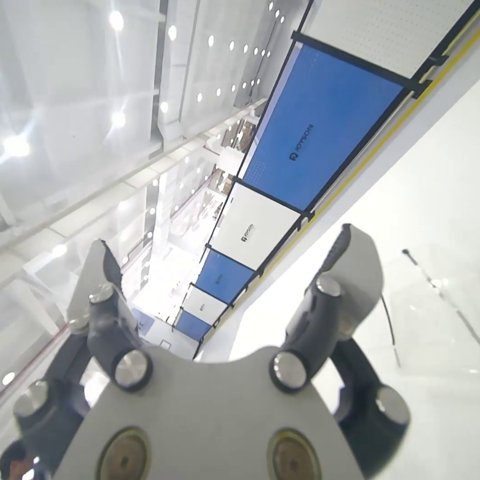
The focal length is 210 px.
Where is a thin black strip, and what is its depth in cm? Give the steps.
Position in the image: (318, 45)
Edges: (292, 35), (422, 89)
Apparent size = √((422 − 292)² + (89 − 35)²) = 141 px
Physical size ≈ 105.9 cm
Distance = focal length × physical size / apparent size = 210 × 105.9 / 141 = 157.7 cm
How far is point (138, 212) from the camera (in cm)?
885.0
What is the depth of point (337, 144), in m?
2.08
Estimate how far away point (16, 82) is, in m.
4.46
